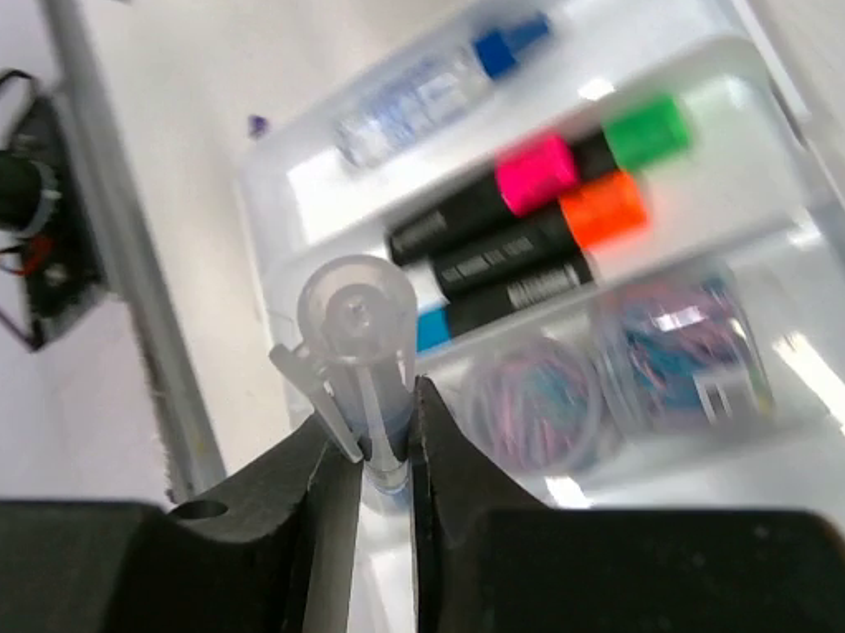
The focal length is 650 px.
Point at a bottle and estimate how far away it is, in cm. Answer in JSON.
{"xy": [432, 95], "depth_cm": 34.0}
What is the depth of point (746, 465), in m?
0.261
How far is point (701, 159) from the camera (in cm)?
28.8
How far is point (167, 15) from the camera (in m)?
0.508
